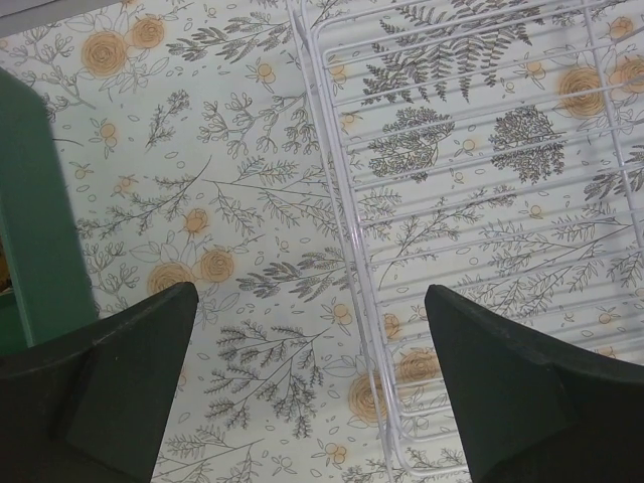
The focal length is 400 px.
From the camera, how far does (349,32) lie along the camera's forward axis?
1.038 feet

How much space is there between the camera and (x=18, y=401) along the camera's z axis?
61mm

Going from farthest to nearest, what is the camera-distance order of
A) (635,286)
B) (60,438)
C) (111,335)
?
(635,286) > (111,335) > (60,438)

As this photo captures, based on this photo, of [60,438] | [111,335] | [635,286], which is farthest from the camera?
[635,286]

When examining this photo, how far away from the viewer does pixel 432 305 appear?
0.145 m

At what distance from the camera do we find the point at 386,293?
0.307m

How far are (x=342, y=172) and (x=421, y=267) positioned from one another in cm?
9.6

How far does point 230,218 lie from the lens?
0.316 metres

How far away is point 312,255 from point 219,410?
14.3 cm

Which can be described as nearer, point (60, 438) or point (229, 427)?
point (60, 438)

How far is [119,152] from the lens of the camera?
32.3 centimetres

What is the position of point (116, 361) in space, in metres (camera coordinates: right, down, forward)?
(-0.046, 0.027, 0.091)

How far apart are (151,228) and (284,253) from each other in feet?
0.362

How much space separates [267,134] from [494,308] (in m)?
0.224

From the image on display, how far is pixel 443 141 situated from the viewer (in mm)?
309

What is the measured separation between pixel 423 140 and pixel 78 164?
0.282 metres

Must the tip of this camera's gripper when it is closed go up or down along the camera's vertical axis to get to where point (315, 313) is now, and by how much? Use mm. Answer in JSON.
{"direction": "down", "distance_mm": 35}

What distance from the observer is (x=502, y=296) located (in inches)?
11.89

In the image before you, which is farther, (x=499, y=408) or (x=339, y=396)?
(x=339, y=396)

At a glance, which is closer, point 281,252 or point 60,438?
point 60,438

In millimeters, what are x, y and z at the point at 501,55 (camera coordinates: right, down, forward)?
(148, -150, 309)

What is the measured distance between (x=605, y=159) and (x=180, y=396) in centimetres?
38.1

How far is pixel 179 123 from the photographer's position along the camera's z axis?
0.321 m

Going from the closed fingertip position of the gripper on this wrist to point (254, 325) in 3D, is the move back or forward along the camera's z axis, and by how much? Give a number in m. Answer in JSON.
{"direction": "forward", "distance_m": 0.162}

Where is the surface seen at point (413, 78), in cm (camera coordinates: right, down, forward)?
(7.9, -13.2, 31.2)

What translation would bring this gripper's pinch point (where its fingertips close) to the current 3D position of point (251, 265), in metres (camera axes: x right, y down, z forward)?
(-0.049, -0.002, 0.164)

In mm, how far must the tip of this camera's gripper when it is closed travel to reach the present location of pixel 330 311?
164
